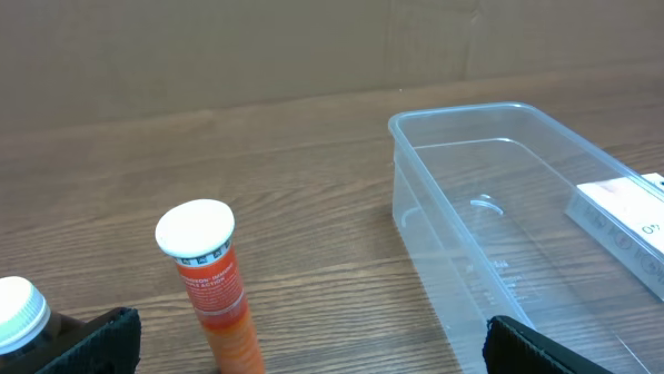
- the white cap seen at column 1, row 317 L/R: left
- the white cap seen at column 1, row 317 distance to camera (mm): 156
